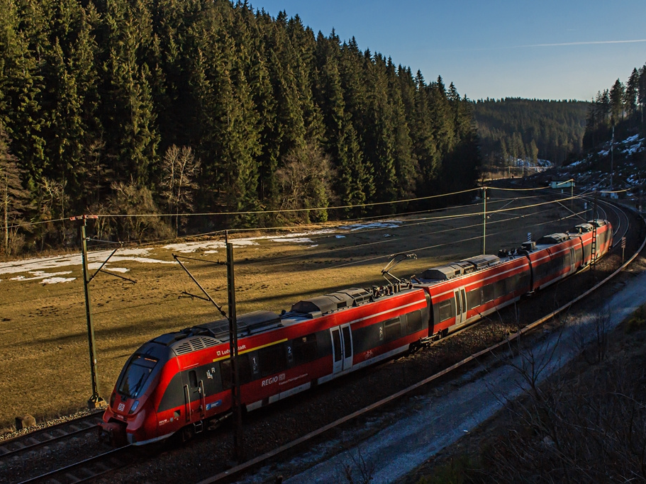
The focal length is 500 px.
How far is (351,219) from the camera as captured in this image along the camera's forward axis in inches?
2828

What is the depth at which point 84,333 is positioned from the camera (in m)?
28.5

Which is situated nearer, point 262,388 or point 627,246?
point 262,388

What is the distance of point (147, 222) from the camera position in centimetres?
5266

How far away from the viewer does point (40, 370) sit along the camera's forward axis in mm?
23075

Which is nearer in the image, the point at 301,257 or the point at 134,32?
the point at 301,257

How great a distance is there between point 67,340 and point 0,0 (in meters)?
39.7

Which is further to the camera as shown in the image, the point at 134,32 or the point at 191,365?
the point at 134,32

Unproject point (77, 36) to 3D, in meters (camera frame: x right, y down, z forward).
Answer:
(-26.99, -22.62, 54.77)

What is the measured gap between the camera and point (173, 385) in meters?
13.4

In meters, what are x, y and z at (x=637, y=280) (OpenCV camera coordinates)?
(22.44, 2.73, 35.77)

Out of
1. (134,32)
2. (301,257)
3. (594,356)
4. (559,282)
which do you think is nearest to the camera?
(594,356)

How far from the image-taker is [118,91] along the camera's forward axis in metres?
53.9

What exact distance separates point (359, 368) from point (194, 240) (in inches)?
1541

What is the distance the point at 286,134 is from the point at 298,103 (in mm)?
5311

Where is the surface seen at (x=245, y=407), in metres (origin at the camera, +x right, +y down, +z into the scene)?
(-2.35, 5.03, 15.14)

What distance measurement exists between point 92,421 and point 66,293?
2251 cm

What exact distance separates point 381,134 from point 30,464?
72.2 metres

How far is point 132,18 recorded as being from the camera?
61.5 metres

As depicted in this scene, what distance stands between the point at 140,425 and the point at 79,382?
418 inches

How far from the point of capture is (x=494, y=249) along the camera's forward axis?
53217 mm

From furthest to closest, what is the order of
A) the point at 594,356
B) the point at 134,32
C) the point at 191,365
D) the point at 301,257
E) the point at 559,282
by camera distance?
the point at 134,32 → the point at 301,257 → the point at 559,282 → the point at 594,356 → the point at 191,365

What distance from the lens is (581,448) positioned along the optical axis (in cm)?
689
